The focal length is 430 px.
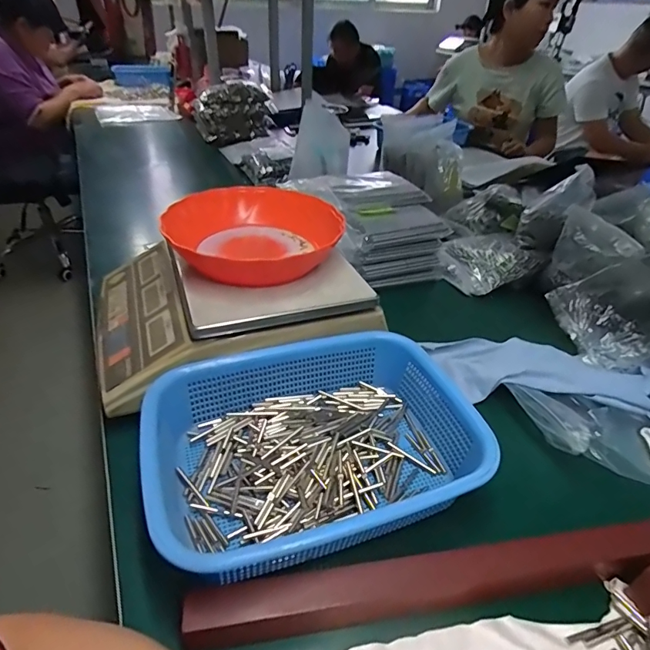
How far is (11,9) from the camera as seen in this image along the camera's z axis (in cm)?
139.2

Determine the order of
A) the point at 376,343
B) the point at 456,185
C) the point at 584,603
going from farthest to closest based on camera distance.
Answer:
the point at 456,185, the point at 376,343, the point at 584,603

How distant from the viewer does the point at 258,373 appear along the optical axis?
1.495ft

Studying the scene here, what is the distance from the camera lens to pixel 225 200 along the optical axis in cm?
56.5

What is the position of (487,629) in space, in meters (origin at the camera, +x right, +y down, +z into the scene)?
(0.119, 0.222, 0.315)

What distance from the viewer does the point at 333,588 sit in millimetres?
303

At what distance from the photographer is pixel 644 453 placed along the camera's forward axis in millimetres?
460

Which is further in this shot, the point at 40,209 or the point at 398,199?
the point at 40,209

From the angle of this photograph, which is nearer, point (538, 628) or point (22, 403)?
point (538, 628)

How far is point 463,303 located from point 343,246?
0.231m

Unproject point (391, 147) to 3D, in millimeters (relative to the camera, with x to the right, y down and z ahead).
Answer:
(144, -385, 935)

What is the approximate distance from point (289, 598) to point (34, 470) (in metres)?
1.765

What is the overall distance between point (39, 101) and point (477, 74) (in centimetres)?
153.0

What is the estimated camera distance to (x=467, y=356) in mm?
564

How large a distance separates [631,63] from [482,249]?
2014 millimetres

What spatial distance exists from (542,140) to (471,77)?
0.318 meters

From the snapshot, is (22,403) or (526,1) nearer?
(526,1)

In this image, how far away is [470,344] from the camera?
0.588 m

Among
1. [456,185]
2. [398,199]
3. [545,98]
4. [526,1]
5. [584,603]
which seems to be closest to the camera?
[584,603]

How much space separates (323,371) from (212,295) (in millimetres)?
147

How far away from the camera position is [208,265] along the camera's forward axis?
1.465 feet

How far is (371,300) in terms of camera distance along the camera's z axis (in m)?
0.480

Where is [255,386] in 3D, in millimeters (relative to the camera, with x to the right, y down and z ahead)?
(-75, 66, 462)
